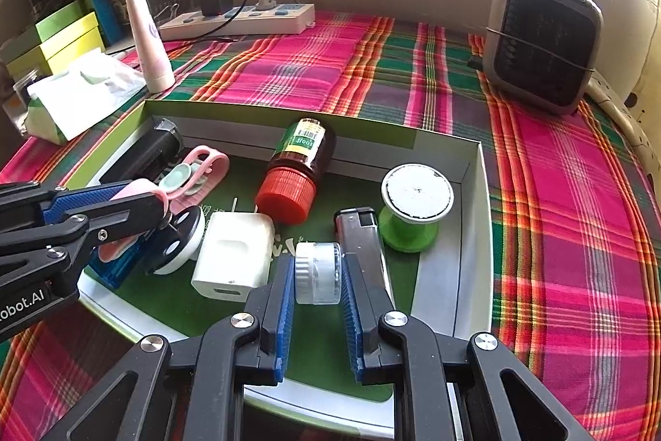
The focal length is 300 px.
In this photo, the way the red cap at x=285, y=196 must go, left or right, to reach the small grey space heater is right.
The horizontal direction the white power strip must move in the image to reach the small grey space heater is right.
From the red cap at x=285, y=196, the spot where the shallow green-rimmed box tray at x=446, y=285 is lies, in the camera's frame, 7.8 centimeters right, 4.4 centimeters down and 0.7 centimeters back.
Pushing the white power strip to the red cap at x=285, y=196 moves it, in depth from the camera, closer
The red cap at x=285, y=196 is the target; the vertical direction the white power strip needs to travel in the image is down.
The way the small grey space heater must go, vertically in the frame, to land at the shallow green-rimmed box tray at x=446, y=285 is down.
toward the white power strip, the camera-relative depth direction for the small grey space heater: farther
